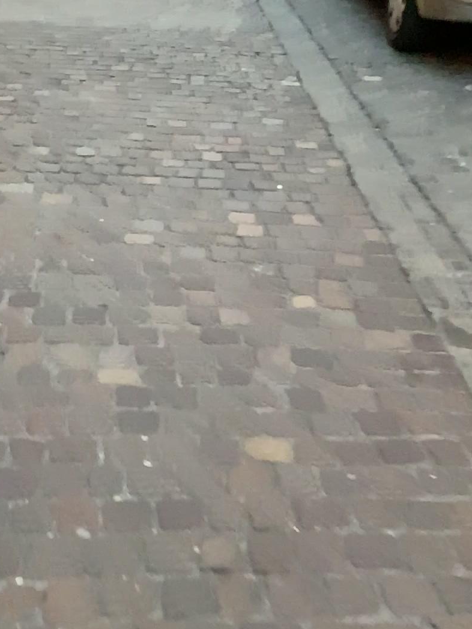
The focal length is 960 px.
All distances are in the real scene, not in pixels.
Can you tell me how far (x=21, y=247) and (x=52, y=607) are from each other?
1.58 m

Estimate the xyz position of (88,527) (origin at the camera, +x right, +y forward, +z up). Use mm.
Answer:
(-291, 1898, -419)

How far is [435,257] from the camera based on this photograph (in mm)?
3165

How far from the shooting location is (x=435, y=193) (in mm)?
3688

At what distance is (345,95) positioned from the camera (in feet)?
15.9

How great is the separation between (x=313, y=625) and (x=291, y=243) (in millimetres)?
1689

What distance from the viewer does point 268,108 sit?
15.0ft

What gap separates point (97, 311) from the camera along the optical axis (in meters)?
2.70

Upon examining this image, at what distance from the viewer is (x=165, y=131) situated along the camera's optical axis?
165 inches

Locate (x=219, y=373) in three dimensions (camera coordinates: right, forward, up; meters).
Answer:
(-0.04, 2.45, -0.15)

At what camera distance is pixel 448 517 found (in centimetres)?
200

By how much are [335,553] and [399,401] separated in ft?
1.99

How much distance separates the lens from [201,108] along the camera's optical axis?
4.51 meters

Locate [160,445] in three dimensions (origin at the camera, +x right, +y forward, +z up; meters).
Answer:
(-0.17, 2.16, -0.29)

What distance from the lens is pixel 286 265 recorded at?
9.96 feet
